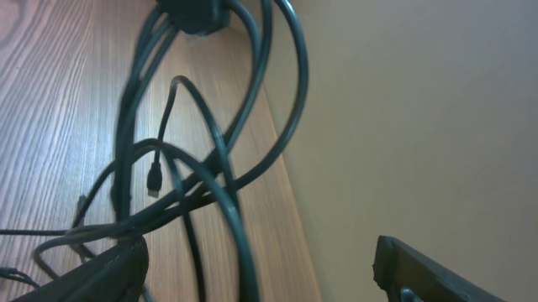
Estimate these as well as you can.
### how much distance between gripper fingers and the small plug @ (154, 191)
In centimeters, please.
Roughly 44.1 centimetres.

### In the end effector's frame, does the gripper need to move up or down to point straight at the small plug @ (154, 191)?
Down.

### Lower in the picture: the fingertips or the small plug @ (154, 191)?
The fingertips.

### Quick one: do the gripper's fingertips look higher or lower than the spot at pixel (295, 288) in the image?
Higher.

